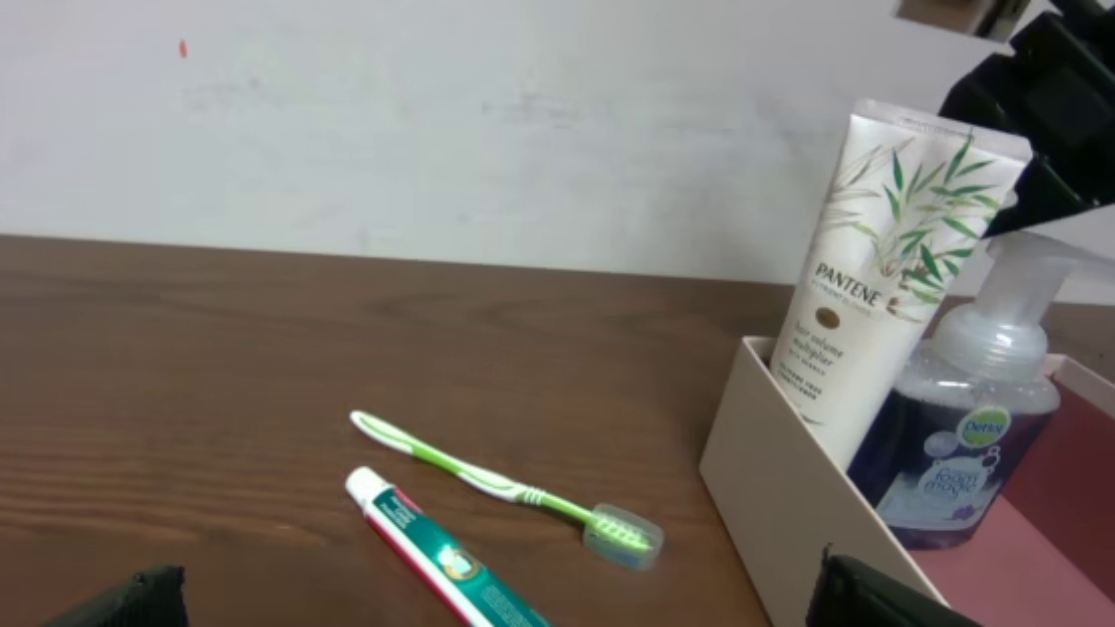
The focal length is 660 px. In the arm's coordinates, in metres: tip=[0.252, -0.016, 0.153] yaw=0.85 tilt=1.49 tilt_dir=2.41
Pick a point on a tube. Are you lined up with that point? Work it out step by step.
Tube: at (927, 169)
Where the gripper would land if lowered vertically: below the picture
Error right in the picture ≈ 0.167 m
Error up in the picture ≈ 0.185 m
Picture right, in the arm's axes = (cos(yaw), sin(yaw)) = (cos(0.85), sin(0.85)) = (0.660, 0.751)
Picture up, in the arm's axes = (-sin(yaw), cos(yaw)) = (-0.751, 0.660)
Move = error right * picture right + error up * picture up = 0.167 * (0.660, 0.751) + 0.185 * (-0.751, 0.660) = (-0.029, 0.248) m
Goal = tip + move = (0.252, -0.016) + (-0.029, 0.248) = (0.223, 0.232) m
Distance to move = sqrt((-0.029)^2 + 0.248^2) = 0.250 m
Lined up (within 0.02 m)? 0.250 >= 0.02, so no
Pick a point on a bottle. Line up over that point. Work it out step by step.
Bottle: at (971, 404)
Where the gripper would land if lowered vertically: below the picture
Error right in the picture ≈ 0.233 m
Error up in the picture ≈ 0.181 m
Picture right, in the arm's axes = (cos(yaw), sin(yaw)) = (cos(0.85), sin(0.85)) = (0.660, 0.751)
Picture up, in the arm's axes = (-sin(yaw), cos(yaw)) = (-0.751, 0.660)
Move = error right * picture right + error up * picture up = 0.233 * (0.660, 0.751) + 0.181 * (-0.751, 0.660) = (0.018, 0.294) m
Goal = tip + move = (0.252, -0.016) + (0.018, 0.294) = (0.270, 0.278) m
Distance to move = sqrt(0.018^2 + 0.294^2) = 0.295 m
Lined up already (within 0.02 m)? 0.295 >= 0.02, so no
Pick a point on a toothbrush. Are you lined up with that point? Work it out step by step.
Toothbrush: at (631, 541)
Where the gripper would land if lowered vertically: below the picture
Error right in the picture ≈ 0.091 m
Error up in the picture ≈ 0.162 m
Picture right, in the arm's axes = (cos(yaw), sin(yaw)) = (cos(0.85), sin(0.85)) = (0.660, 0.751)
Picture up, in the arm's axes = (-sin(yaw), cos(yaw)) = (-0.751, 0.660)
Move = error right * picture right + error up * picture up = 0.091 * (0.660, 0.751) + 0.162 * (-0.751, 0.660) = (-0.062, 0.175) m
Goal = tip + move = (0.252, -0.016) + (-0.062, 0.175) = (0.190, 0.159) m
Distance to move = sqrt((-0.062)^2 + 0.175^2) = 0.186 m
Lined up (within 0.02 m)? 0.186 >= 0.02, so no
